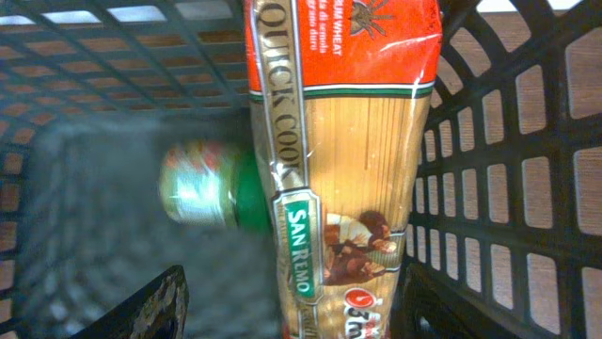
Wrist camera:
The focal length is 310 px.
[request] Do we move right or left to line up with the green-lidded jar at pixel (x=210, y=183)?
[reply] left
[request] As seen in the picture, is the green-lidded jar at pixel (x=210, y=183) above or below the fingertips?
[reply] The green-lidded jar at pixel (x=210, y=183) appears above the fingertips in the picture.
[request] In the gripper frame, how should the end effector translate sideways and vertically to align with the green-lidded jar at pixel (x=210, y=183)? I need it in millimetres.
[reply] Aligning the claw with the green-lidded jar at pixel (x=210, y=183) in the end effector's frame takes 67 millimetres to the left and 34 millimetres down.
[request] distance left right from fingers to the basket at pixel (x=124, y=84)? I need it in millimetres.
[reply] 130 millimetres to the left to line up with the basket at pixel (x=124, y=84).
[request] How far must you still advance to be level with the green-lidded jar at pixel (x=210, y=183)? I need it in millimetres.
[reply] 132 millimetres forward.
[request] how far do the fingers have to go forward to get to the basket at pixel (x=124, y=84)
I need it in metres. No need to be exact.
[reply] Roughly 0.16 metres.
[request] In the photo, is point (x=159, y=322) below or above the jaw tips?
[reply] In the photo, point (x=159, y=322) is below the jaw tips.
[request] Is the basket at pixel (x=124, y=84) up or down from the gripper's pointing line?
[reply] To aim directly at the basket at pixel (x=124, y=84), the end effector must shift, in its own frame, up.
